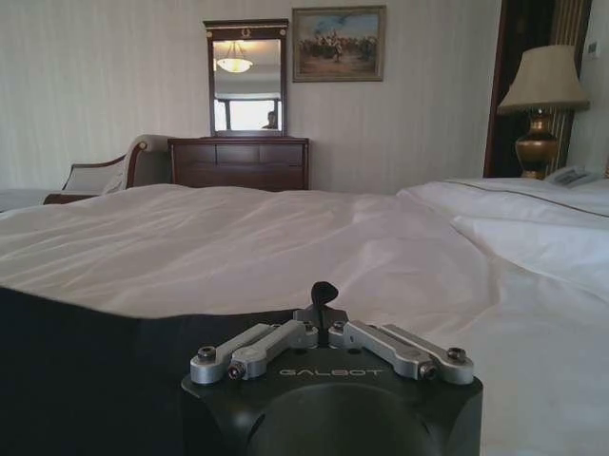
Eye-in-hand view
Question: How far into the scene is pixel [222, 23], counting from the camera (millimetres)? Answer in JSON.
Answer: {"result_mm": 3201}

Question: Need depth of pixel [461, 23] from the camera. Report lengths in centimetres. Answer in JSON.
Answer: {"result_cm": 312.6}

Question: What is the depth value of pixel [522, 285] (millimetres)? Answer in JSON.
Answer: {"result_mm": 489}

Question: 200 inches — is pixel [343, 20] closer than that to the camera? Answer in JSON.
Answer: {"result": true}

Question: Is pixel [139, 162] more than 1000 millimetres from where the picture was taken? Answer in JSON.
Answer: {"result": true}

